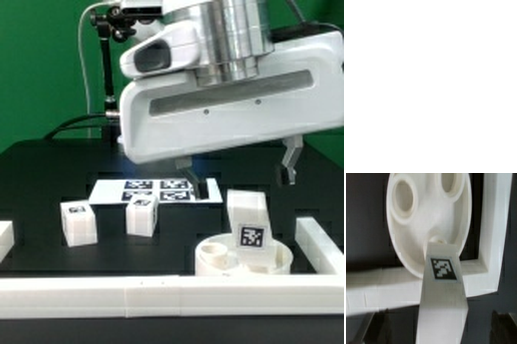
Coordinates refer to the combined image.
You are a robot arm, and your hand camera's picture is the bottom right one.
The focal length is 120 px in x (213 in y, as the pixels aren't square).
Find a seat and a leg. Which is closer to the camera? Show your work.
Seat: at (422, 207), depth: about 16.2 cm
Leg: at (442, 295), depth: about 8.9 cm
Depths: 8.9 < 16.2
Closer: leg
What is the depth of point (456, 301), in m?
0.09
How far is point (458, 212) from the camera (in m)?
0.17
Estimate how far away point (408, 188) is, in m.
0.15
